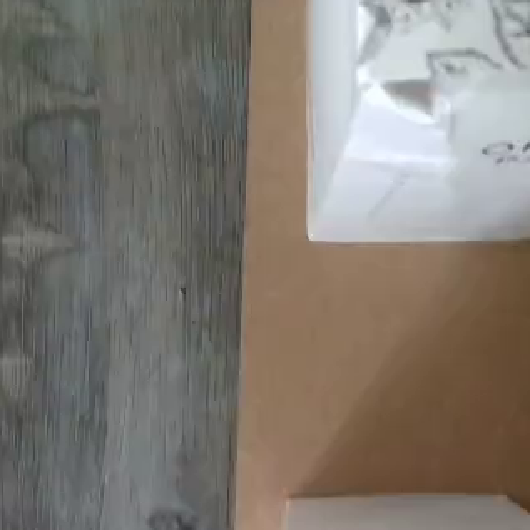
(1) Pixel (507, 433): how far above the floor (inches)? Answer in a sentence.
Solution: Relative to the floor, the height of pixel (507, 433) is 3.0 in.
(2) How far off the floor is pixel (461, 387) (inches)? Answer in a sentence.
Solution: Relative to the floor, the height of pixel (461, 387) is 3.0 in.
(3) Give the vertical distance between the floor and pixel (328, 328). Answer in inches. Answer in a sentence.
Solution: Measured up from the floor, pixel (328, 328) is at 2.9 in.
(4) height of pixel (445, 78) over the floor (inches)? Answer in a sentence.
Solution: Pixel (445, 78) is 10.1 in above the floor.
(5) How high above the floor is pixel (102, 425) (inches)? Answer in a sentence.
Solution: Relative to the floor, the height of pixel (102, 425) is 0.0 in.
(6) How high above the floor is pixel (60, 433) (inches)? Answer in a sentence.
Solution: Relative to the floor, the height of pixel (60, 433) is 0.0 in.
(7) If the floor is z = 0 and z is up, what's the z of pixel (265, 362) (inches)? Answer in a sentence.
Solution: Measured up from the floor, pixel (265, 362) is at 2.8 in.
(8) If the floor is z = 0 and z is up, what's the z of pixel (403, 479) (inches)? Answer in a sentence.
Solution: Pixel (403, 479) is 3.0 in above the floor.
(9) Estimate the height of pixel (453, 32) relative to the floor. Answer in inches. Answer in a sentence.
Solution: Pixel (453, 32) is 10.1 in above the floor.
